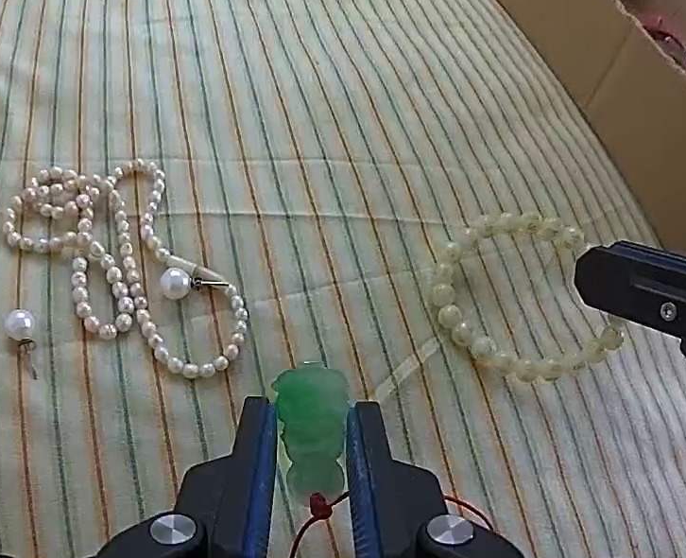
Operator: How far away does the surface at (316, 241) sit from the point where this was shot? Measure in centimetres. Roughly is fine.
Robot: 18
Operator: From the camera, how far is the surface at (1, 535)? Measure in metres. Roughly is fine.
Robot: 0.11
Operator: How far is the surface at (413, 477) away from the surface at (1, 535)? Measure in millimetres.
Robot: 100
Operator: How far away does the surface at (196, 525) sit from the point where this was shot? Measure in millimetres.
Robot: 78
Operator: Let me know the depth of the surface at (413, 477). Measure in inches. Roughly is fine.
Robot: 4
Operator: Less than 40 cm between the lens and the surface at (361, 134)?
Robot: Yep.
